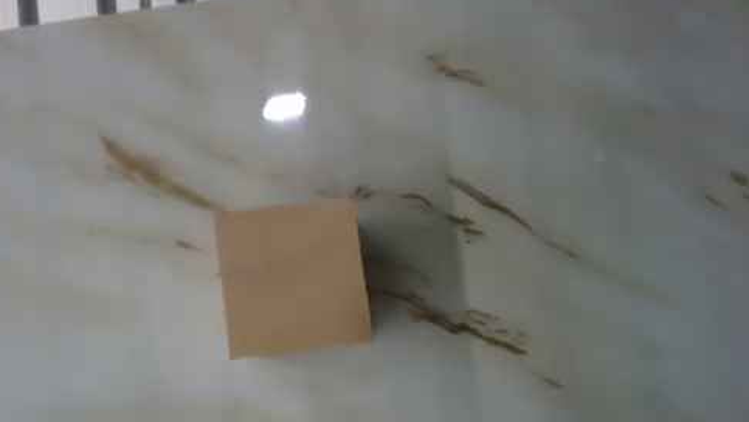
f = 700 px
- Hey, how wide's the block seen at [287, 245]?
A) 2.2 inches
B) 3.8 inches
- A
